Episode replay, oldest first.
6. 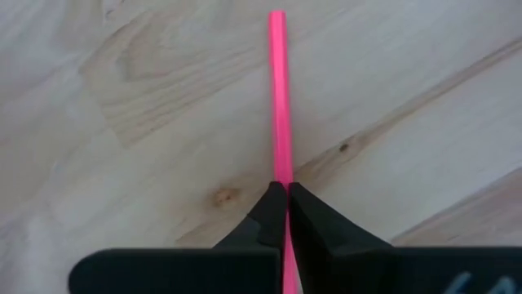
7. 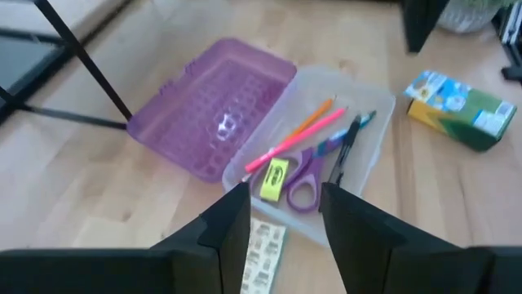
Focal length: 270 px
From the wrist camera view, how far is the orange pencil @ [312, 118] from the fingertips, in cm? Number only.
25.2
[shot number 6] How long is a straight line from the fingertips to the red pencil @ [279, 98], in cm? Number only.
4.0
